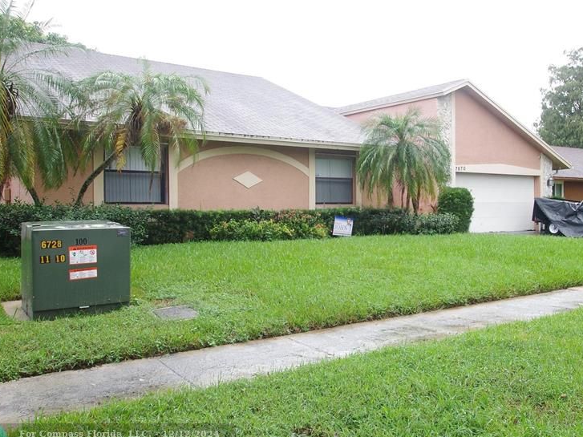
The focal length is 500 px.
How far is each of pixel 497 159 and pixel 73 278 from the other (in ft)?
59.3

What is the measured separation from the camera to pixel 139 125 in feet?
37.7

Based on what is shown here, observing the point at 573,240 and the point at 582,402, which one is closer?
the point at 582,402

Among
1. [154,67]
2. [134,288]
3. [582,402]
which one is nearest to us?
[582,402]

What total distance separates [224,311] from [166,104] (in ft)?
22.0

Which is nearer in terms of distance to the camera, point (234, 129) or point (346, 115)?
point (234, 129)

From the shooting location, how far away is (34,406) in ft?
12.7

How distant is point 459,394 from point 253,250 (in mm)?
7412

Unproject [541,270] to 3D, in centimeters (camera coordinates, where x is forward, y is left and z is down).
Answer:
(978, -494, 103)

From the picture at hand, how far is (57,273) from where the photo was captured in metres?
6.21

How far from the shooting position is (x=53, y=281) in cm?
618

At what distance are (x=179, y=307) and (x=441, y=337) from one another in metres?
3.45

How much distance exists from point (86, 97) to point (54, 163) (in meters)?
1.76

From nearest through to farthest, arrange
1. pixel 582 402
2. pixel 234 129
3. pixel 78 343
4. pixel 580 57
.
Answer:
pixel 582 402
pixel 78 343
pixel 234 129
pixel 580 57

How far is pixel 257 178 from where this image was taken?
1509 centimetres

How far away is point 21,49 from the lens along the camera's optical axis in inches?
464

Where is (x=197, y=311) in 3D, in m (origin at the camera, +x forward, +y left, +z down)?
(6.59, 1.24, 1.23)

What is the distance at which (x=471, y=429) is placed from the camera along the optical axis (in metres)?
3.37

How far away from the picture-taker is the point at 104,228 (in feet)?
21.6

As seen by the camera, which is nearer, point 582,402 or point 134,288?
point 582,402

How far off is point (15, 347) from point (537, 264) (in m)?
9.54

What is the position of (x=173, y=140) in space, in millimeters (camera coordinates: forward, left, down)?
(11965, 2835, -1872)

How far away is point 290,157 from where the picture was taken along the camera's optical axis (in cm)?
1574
